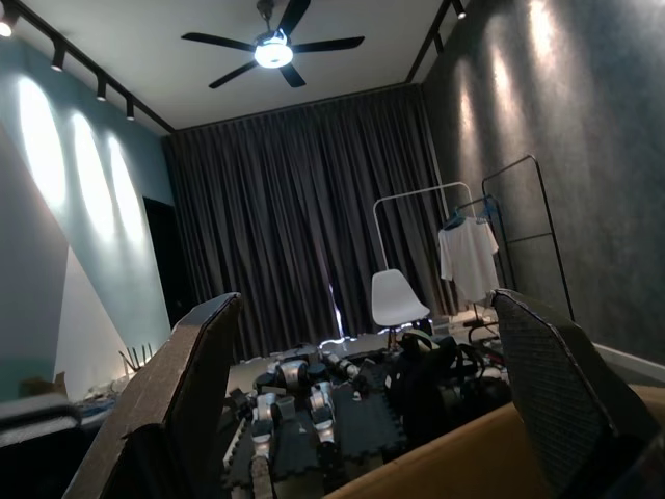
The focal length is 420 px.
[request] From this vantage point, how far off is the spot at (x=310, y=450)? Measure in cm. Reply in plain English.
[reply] 105.3 centimetres, roughly.
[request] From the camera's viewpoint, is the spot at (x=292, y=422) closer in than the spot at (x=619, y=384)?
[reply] No
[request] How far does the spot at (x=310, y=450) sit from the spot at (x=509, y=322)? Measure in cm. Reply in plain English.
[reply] roughly 108.4 centimetres
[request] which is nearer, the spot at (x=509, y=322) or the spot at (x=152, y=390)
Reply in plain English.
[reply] Going with the spot at (x=152, y=390).
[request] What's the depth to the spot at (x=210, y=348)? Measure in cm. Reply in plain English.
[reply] 8.4 centimetres, roughly.
